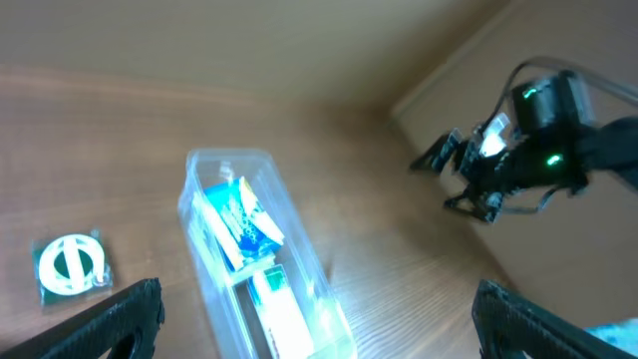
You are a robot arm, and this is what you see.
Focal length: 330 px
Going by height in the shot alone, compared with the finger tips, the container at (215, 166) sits higher.
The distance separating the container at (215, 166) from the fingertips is 389mm.
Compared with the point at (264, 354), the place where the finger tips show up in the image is higher.
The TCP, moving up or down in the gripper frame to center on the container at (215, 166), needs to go 109mm down.
